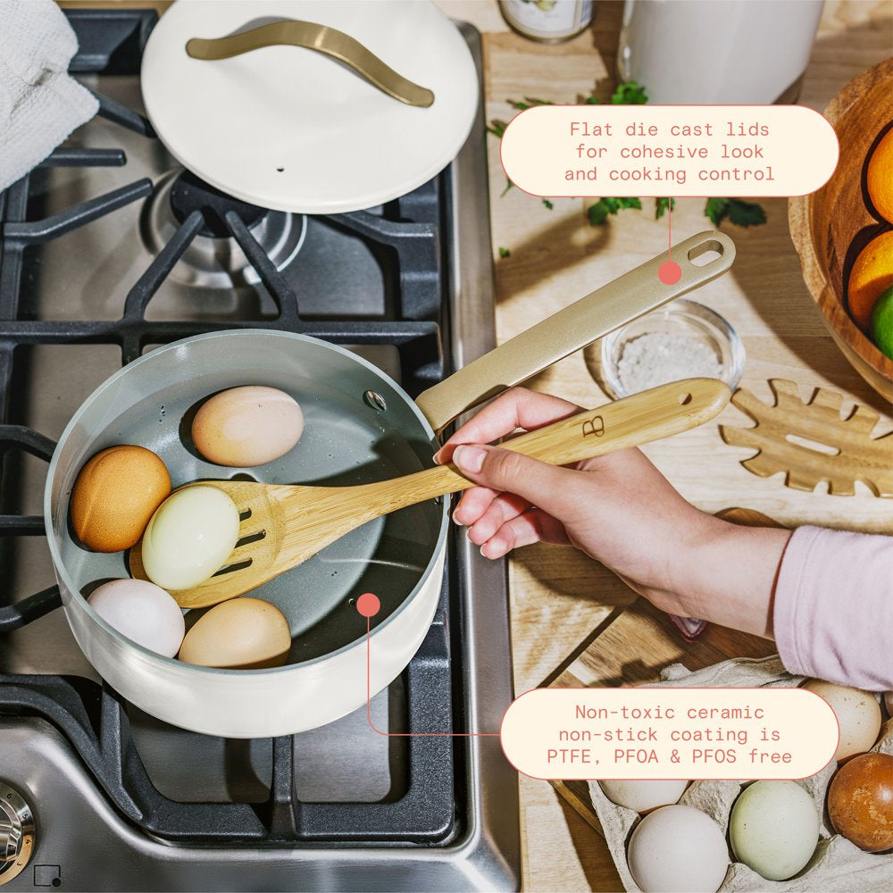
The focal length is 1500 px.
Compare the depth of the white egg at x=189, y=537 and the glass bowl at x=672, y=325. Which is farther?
glass bowl
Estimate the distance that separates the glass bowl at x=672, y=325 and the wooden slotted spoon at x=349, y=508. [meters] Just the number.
0.255
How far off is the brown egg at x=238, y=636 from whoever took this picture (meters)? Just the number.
0.718
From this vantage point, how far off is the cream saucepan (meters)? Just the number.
0.805
